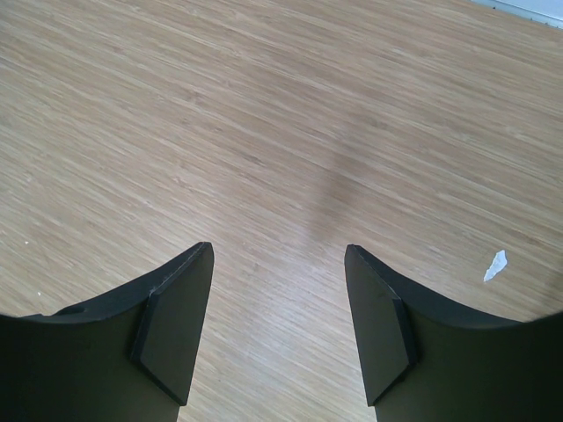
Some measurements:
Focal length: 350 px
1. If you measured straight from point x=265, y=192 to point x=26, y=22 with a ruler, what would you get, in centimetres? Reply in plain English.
The Euclidean distance from point x=265, y=192 to point x=26, y=22 measures 33.8 centimetres.
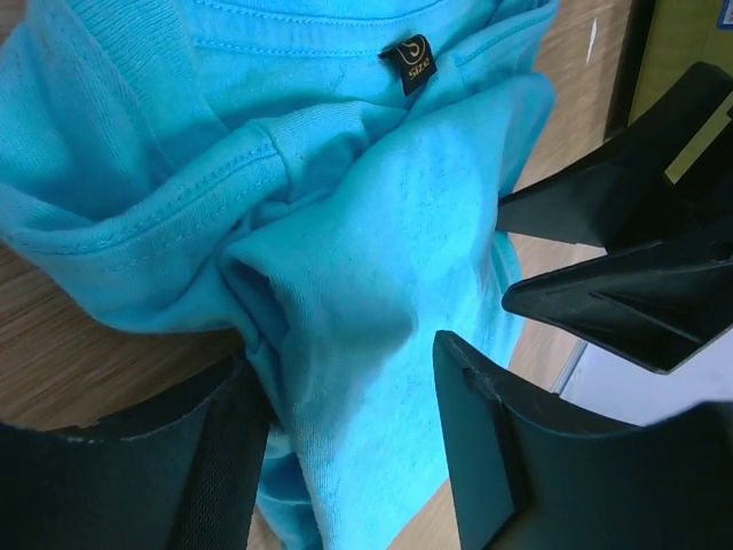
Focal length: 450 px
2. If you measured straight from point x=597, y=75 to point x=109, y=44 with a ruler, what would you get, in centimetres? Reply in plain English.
The Euclidean distance from point x=597, y=75 to point x=109, y=44 measures 38.9 centimetres.
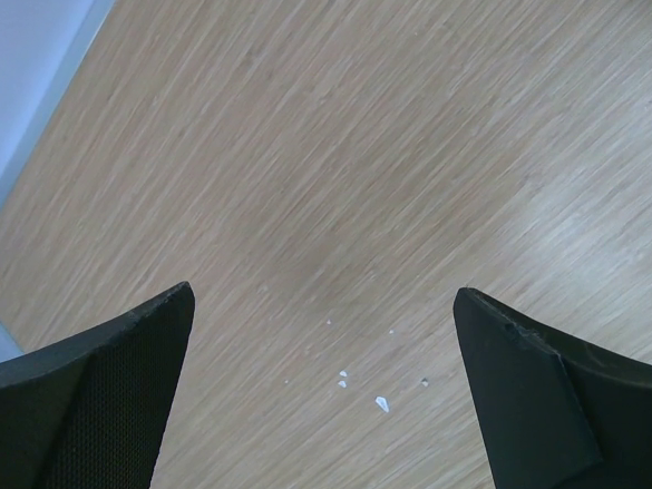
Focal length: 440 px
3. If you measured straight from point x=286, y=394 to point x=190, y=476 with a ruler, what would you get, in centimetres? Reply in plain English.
The Euclidean distance from point x=286, y=394 to point x=190, y=476 measures 17.7 centimetres.
